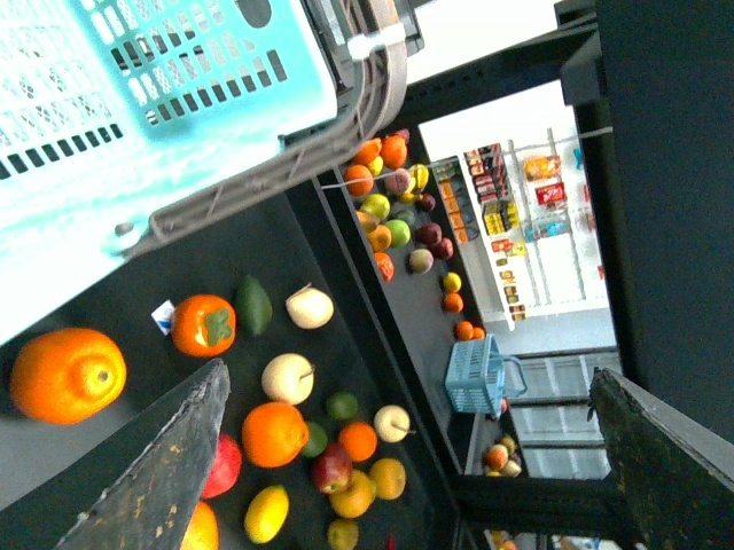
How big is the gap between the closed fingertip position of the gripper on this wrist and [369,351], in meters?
0.977

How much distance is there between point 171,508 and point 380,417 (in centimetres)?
103.2

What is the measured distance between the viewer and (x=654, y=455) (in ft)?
0.262

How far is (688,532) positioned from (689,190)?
35.7cm

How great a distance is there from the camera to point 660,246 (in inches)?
15.03

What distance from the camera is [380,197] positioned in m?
1.211

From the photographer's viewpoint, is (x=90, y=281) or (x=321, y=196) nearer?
(x=90, y=281)

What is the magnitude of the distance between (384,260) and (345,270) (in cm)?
24.0

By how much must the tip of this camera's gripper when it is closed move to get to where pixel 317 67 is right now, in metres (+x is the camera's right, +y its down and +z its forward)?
(-0.048, -0.190, 0.259)

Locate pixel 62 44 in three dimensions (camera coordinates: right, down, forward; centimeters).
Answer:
(-25.0, -19.4, 37.3)

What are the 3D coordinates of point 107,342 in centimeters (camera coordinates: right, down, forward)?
(-26.0, 6.3, 45.5)

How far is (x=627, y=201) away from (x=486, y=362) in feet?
4.237

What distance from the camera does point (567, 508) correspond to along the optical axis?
1.201 meters

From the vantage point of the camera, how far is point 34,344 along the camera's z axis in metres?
0.422

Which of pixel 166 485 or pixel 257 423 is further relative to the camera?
pixel 257 423

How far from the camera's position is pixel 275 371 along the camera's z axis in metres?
0.739

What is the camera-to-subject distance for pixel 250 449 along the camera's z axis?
0.671 m

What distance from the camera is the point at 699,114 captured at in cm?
32.1

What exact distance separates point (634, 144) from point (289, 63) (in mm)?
278

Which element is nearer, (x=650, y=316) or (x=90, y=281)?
(x=90, y=281)

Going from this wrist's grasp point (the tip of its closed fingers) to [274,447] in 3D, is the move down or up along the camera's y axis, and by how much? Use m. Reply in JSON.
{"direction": "down", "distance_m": 0.223}

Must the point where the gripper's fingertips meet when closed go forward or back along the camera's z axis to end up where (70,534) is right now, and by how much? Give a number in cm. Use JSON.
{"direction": "back", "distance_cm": 4.6}

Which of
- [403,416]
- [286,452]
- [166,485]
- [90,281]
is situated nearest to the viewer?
[166,485]

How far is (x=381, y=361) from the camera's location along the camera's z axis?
3.527 feet

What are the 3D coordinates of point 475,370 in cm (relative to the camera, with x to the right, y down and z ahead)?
(38.2, 32.0, 160.3)

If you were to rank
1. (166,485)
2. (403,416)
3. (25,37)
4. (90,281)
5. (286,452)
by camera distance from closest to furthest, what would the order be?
(166,485), (90,281), (25,37), (286,452), (403,416)

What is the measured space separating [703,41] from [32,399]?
59.8 cm
